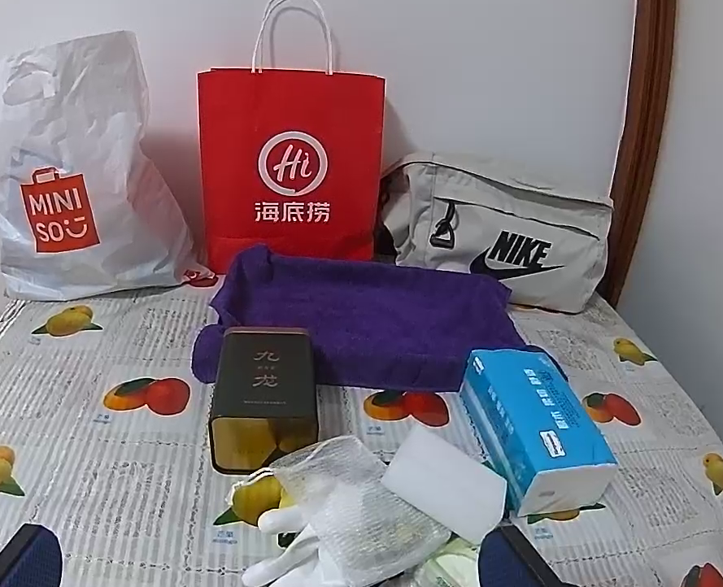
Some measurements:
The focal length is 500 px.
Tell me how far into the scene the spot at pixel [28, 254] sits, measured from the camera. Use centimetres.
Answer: That's 50.8 cm.
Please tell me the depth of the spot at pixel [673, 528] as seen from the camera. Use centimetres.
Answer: Somewhere near 36.3 cm.
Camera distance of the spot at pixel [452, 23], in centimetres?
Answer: Around 68.0 cm.
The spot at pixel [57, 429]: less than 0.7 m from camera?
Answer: yes
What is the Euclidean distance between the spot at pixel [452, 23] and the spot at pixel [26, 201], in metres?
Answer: About 0.635 m.
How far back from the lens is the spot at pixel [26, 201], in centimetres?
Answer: The camera is 47.4 cm from the spot at pixel [26, 201].
